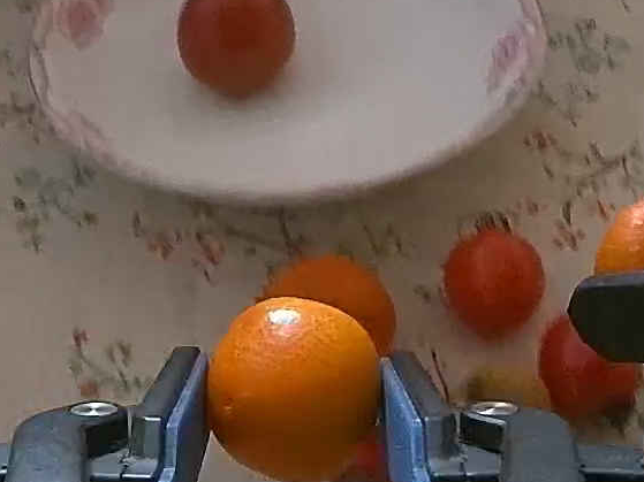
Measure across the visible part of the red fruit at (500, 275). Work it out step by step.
Actual span ≈ 2.9 cm
Edge pixels: (457, 319), (531, 245)
Apparent span = √((531 − 457)² + (319 − 245)²) = 105 px
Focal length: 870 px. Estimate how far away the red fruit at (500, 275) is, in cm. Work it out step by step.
Distance = focal length × actual span / apparent span = 870 × 2.9 / 105 = 24.0 cm
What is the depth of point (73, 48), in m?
0.310
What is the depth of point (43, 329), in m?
0.247
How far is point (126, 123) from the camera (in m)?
0.293
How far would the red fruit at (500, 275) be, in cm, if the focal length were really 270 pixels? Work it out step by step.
Distance = focal length × actual span / apparent span = 270 × 2.9 / 105 = 7.5 cm
